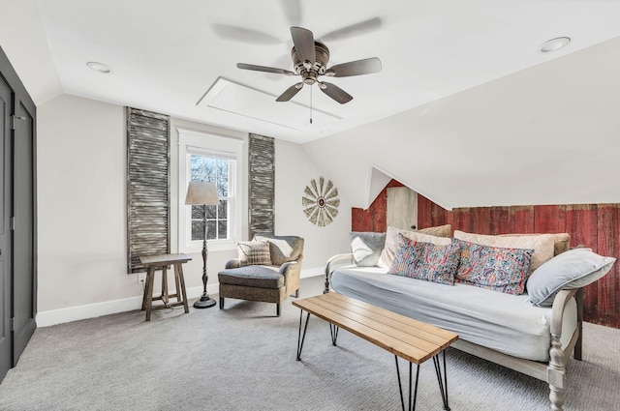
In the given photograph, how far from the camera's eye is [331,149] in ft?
15.3

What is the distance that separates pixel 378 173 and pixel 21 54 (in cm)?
423

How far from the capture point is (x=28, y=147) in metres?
2.68

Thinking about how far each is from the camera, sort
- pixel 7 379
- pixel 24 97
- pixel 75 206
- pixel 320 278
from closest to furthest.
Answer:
pixel 7 379 → pixel 24 97 → pixel 75 206 → pixel 320 278

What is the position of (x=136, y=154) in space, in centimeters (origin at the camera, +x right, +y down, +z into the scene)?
(-209, -62, 344)

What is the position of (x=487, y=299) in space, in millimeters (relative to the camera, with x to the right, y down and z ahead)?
(1335, 706, 2143)

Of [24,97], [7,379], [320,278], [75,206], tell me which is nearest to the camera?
[7,379]

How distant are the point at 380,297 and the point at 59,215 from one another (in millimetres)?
3428

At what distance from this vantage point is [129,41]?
6.71ft

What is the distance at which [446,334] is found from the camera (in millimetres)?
1770

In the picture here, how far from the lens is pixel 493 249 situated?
259cm

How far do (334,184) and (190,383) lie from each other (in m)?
4.05

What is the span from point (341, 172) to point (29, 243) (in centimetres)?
409

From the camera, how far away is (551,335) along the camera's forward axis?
1.71 meters

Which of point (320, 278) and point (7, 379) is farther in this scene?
point (320, 278)

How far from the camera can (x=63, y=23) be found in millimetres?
1862

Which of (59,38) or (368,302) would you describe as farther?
(368,302)

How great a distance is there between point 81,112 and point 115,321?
2318mm

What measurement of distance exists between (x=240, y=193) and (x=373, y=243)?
6.87ft

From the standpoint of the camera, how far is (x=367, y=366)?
2.21 metres

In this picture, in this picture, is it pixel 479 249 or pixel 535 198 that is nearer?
pixel 479 249

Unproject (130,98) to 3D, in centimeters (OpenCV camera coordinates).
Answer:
(-196, -117, 312)

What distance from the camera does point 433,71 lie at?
93.2 inches
